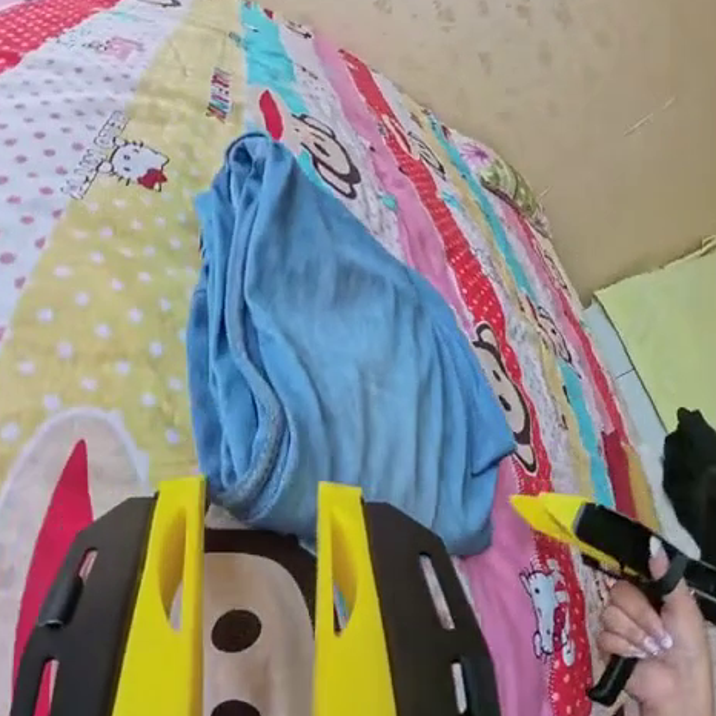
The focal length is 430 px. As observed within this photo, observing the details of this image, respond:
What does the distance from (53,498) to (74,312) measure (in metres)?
0.08

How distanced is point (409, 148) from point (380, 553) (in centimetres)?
91.8

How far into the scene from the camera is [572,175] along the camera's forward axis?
61.37 inches

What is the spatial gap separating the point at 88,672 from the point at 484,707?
72 millimetres

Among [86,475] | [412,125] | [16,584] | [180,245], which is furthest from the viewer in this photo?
[412,125]

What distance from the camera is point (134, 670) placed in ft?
0.17

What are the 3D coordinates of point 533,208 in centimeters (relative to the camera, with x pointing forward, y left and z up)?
(140.2, -58.3, 51.4)

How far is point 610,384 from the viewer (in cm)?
105.0

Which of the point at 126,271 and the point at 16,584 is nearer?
the point at 16,584

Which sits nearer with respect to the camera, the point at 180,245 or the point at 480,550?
the point at 180,245

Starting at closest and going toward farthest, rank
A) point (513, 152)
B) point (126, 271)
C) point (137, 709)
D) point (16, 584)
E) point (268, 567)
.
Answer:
point (137, 709) → point (16, 584) → point (268, 567) → point (126, 271) → point (513, 152)

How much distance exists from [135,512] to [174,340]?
0.371 ft

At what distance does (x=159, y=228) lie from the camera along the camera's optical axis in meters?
0.23

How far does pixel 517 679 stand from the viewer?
0.24 m

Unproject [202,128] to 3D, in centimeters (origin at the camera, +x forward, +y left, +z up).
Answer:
(33.5, 11.6, 20.0)

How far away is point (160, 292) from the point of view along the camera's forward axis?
201 millimetres

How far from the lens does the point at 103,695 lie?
46mm

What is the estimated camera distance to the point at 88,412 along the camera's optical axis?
14.1 cm

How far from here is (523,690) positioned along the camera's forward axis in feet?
0.79

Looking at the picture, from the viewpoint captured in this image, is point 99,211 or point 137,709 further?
point 99,211

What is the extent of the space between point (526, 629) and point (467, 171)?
3.817 feet

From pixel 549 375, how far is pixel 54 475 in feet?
2.23

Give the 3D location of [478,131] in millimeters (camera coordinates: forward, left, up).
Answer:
(1399, -420, 771)
